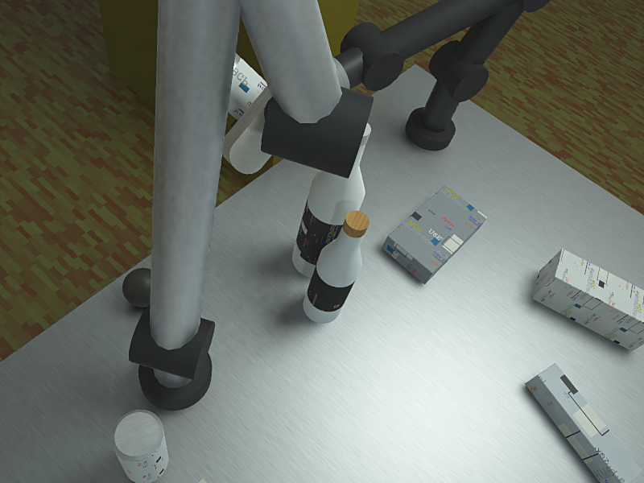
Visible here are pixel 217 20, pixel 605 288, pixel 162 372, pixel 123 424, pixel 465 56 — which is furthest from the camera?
pixel 465 56

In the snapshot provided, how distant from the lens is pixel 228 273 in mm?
840

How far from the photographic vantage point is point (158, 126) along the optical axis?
0.41 meters

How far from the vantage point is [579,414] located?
0.78 metres

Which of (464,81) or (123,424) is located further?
(464,81)

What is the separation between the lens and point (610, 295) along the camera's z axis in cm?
86.7

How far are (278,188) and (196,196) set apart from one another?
0.51 meters

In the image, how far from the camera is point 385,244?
912 mm

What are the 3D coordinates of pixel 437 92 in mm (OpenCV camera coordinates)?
(220, -285, 1010)

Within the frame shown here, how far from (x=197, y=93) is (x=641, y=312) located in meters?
0.81

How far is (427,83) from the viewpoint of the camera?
122.1cm

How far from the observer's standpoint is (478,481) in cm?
73.2

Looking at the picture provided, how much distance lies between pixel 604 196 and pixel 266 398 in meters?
0.83

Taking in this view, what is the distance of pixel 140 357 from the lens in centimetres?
60.6

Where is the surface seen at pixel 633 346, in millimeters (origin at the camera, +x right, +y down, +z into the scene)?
(528, 178, 896)

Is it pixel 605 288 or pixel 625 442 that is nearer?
pixel 625 442

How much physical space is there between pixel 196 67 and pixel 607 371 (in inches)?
32.49
